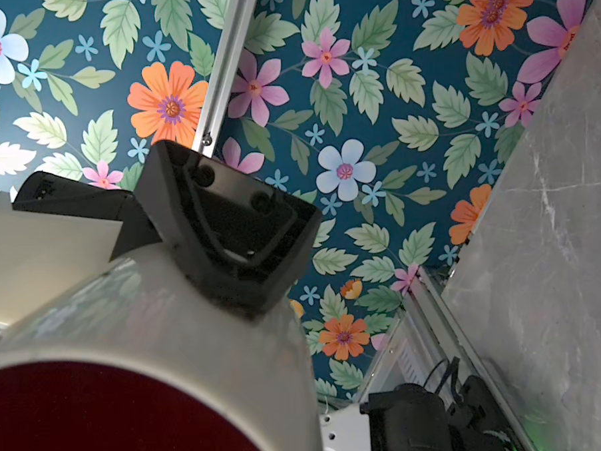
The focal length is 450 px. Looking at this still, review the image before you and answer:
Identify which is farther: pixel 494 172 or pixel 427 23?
pixel 494 172

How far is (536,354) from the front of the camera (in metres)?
0.473

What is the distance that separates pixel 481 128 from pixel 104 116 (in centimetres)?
53.5

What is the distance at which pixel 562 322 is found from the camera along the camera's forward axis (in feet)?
1.491

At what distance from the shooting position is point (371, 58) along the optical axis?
0.614 m

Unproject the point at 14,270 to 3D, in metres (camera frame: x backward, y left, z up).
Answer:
(-0.160, 0.107, -0.016)

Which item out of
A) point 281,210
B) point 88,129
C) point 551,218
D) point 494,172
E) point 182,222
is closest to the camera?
point 182,222

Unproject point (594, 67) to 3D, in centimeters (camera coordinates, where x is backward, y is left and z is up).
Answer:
(-50.5, -31.5, 16.0)

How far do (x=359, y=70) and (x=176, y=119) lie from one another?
0.260 m

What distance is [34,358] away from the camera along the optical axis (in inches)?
2.52

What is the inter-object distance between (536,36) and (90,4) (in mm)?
584

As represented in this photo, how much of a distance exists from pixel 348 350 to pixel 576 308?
42.2cm

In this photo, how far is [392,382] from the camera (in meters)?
0.726

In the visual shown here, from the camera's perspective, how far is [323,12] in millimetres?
586

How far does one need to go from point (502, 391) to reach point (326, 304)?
317mm

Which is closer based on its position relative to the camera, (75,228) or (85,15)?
(75,228)

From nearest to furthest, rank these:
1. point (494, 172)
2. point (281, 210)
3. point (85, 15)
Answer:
point (281, 210) < point (85, 15) < point (494, 172)

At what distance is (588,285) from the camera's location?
44.0 centimetres

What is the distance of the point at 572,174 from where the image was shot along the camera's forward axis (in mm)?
495

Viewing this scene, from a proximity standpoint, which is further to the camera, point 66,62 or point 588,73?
point 66,62

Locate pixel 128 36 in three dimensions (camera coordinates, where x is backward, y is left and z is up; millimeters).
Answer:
(-576, 228, 234)

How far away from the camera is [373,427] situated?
43.1cm

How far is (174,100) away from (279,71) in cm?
15.1
